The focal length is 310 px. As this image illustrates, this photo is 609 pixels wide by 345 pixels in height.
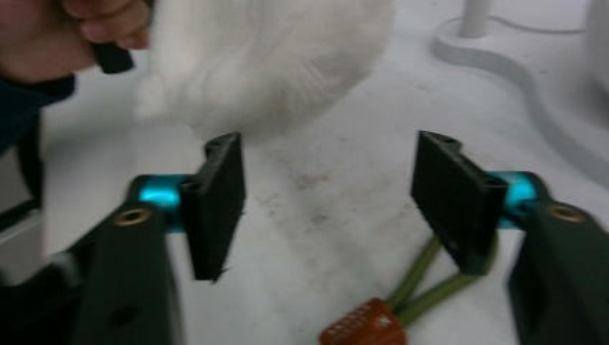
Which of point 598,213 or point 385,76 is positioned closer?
point 598,213

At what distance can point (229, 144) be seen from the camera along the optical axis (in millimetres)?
102

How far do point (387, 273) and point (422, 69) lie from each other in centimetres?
17.8

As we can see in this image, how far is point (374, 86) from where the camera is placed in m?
0.255

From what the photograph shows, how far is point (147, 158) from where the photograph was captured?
0.260 metres

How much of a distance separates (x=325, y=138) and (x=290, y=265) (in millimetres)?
98

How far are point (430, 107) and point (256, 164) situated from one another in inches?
5.21

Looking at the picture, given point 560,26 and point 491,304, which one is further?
point 560,26

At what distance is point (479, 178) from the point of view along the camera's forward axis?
79mm

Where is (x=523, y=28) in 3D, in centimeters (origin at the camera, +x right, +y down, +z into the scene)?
(17.2, -11.3, 24.3)

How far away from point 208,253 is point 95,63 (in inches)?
9.79

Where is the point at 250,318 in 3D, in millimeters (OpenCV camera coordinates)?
(-27, 73, 154)

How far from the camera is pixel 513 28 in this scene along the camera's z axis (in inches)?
9.68

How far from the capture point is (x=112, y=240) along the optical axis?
63 millimetres

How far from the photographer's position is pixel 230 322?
155 mm

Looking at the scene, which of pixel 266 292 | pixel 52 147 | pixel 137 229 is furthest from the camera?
pixel 52 147

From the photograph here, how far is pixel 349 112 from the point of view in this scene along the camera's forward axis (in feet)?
0.793
